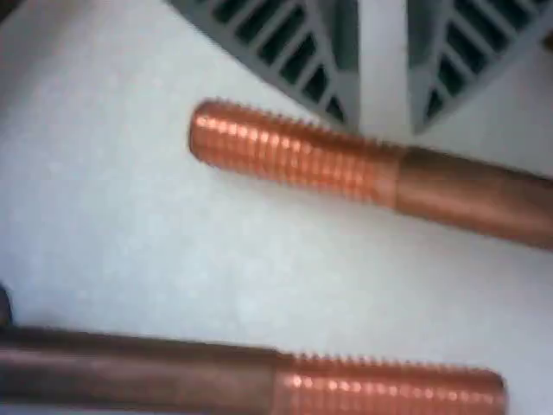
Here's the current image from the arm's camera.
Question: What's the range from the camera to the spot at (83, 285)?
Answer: 5.5 inches

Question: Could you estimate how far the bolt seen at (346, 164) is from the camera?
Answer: 4.4 inches

